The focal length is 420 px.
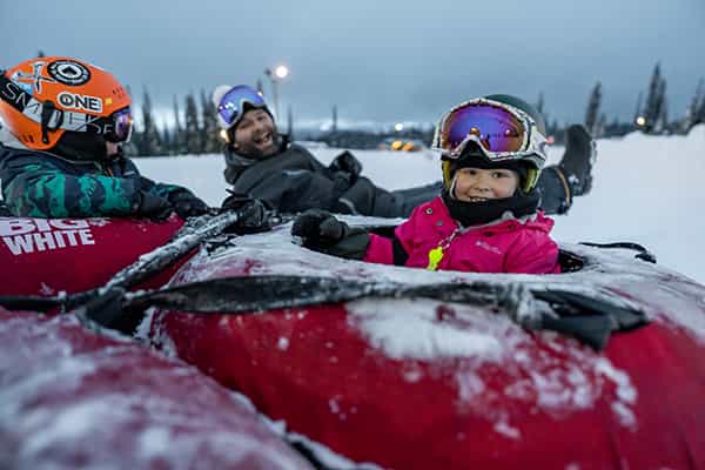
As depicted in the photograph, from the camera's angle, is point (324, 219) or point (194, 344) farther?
point (324, 219)

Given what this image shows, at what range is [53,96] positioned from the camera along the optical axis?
94.5 inches

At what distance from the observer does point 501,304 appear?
1.01m

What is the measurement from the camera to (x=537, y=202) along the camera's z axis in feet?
7.18

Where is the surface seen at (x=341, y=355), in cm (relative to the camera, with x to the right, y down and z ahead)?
(-3, 29, 99)

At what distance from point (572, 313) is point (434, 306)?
0.34 m

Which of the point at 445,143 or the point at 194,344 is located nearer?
the point at 194,344

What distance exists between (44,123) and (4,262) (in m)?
1.05

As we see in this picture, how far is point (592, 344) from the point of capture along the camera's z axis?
925 millimetres

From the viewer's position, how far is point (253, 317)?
108 centimetres

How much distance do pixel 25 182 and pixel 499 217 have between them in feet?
8.12

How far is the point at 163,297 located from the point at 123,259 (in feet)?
3.60

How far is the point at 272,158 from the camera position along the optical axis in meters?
4.76

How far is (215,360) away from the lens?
110 cm

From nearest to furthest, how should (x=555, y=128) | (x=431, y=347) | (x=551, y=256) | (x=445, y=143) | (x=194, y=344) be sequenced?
(x=431, y=347) < (x=194, y=344) < (x=551, y=256) < (x=445, y=143) < (x=555, y=128)

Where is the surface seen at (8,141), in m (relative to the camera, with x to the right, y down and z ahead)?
(-2.00, -0.54, 2.43)

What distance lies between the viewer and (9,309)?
120 centimetres

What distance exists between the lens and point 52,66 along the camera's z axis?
97.0 inches

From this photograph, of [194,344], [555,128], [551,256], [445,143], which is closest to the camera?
[194,344]

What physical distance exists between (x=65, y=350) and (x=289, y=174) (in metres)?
3.71

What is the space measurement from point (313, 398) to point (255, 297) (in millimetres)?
302

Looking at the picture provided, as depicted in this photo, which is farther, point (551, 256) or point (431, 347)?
point (551, 256)

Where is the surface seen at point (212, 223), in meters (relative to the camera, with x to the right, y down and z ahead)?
(-0.69, -0.06, 2.06)
